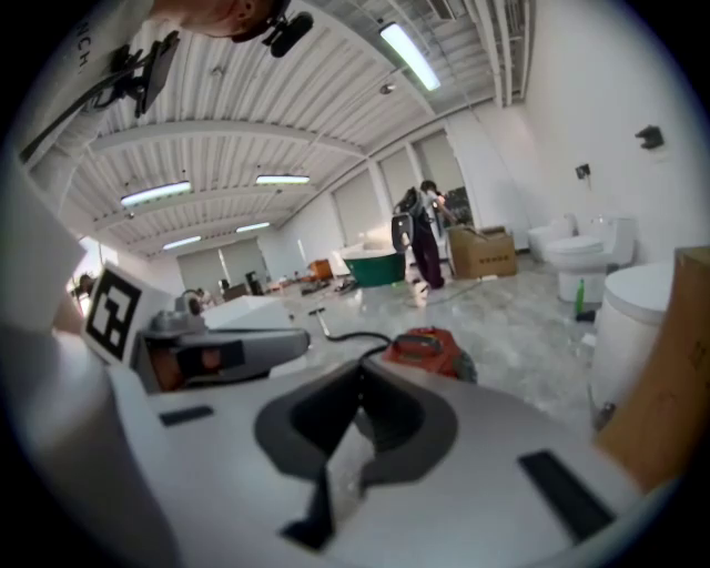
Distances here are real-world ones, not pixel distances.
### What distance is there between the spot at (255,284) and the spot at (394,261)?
The spot at (255,284) and the spot at (394,261) are 545 cm apart.

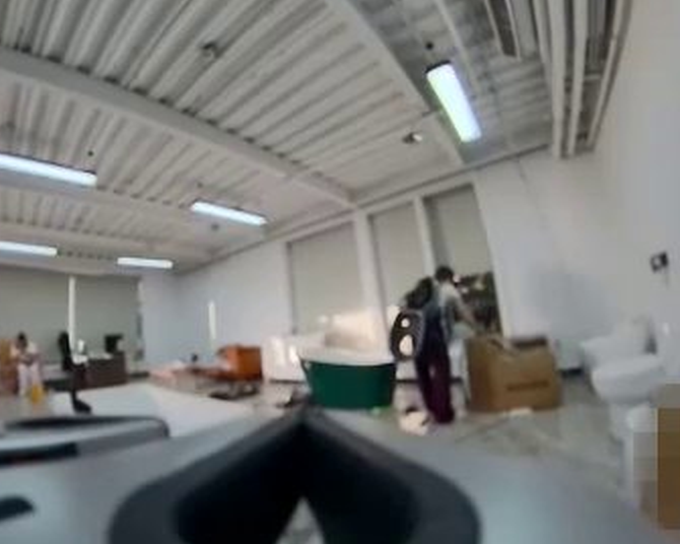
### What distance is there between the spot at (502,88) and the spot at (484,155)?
The spot at (502,88) and the spot at (484,155) are 114 cm apart.

